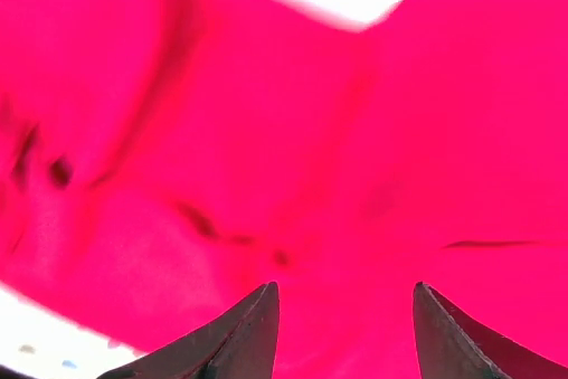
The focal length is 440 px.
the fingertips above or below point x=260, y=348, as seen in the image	above
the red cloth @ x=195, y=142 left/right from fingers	left by 7 cm
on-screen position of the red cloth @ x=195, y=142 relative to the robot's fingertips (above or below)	above
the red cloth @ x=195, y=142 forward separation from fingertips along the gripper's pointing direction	9 cm
